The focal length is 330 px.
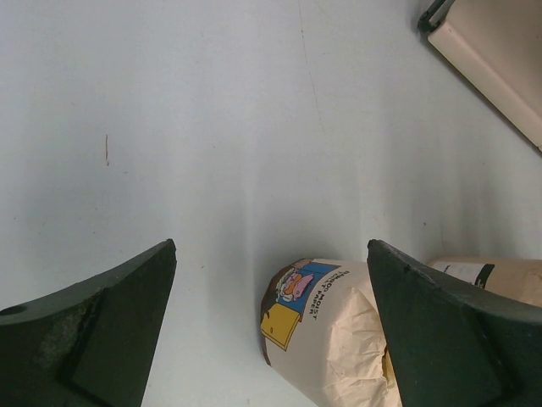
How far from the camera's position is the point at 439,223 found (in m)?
0.390

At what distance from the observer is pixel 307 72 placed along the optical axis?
1.128ft

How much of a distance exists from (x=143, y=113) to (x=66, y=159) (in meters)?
0.070

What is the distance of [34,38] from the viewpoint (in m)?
0.253

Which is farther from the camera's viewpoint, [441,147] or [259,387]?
[441,147]

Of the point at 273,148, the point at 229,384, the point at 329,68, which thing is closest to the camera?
the point at 229,384

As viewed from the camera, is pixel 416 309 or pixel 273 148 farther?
pixel 273 148

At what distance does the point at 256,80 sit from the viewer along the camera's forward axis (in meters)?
0.321

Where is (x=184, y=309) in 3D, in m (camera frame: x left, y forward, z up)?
(0.074, 0.273, -0.086)

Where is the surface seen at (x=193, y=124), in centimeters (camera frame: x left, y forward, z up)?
(7.1, 29.3, 7.3)

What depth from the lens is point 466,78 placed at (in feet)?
1.427

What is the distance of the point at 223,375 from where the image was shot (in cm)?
27.9

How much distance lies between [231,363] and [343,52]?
1.100 feet

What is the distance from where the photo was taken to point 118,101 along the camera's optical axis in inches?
10.68

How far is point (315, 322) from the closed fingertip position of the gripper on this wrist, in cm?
9.1

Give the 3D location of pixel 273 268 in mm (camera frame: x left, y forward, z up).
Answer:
(1, 306, -57)

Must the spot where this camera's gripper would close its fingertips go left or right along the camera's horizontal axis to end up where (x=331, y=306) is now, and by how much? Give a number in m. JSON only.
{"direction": "right", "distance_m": 0.038}

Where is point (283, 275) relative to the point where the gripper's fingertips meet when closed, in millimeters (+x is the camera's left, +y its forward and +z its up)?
(-10, 141, -43)

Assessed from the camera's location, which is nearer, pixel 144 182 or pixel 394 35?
pixel 144 182

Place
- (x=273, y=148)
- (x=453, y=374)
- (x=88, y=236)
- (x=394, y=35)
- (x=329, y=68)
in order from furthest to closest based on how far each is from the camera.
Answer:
1. (x=394, y=35)
2. (x=329, y=68)
3. (x=273, y=148)
4. (x=88, y=236)
5. (x=453, y=374)

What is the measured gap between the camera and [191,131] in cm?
29.2

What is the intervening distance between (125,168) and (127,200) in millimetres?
26

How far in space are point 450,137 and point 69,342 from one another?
0.448m

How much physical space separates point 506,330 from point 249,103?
289 millimetres

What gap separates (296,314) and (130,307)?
0.153 m

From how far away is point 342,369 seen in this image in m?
0.196

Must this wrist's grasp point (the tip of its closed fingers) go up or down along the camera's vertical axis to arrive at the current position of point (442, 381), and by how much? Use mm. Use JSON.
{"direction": "down", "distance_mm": 28}
